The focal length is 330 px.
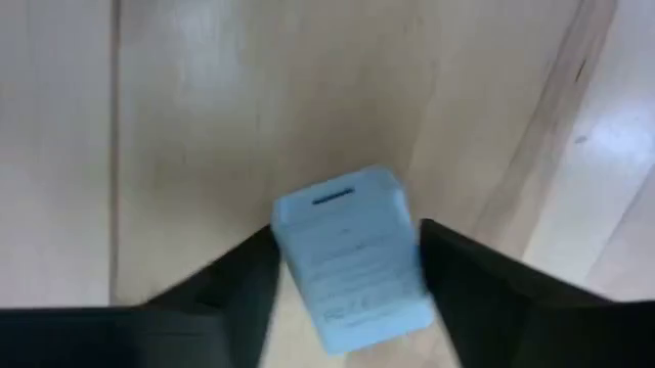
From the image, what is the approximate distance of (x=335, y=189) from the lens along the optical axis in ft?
0.296

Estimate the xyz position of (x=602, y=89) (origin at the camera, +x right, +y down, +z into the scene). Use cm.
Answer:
(8.6, -2.9, 10.3)

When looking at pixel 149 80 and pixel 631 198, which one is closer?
pixel 149 80

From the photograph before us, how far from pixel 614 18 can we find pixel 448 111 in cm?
5.3

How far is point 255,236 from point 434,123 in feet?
0.203

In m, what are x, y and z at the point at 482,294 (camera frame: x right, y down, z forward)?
(0.034, 0.025, 0.072)

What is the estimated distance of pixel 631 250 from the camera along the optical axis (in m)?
0.128

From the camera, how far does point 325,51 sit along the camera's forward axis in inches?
3.52

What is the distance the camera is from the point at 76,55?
0.272 ft

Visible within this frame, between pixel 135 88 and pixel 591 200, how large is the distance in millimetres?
151

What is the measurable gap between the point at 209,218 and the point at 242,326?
0.140 feet

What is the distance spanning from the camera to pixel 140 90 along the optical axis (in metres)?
0.087

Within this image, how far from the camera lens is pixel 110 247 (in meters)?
0.102

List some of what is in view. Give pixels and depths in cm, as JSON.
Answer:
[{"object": "light-blue block", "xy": [353, 255], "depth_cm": 8.8}]

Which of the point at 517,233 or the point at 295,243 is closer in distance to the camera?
the point at 295,243

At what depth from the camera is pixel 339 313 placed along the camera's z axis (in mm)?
92

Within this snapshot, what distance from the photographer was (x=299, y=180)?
10.2cm
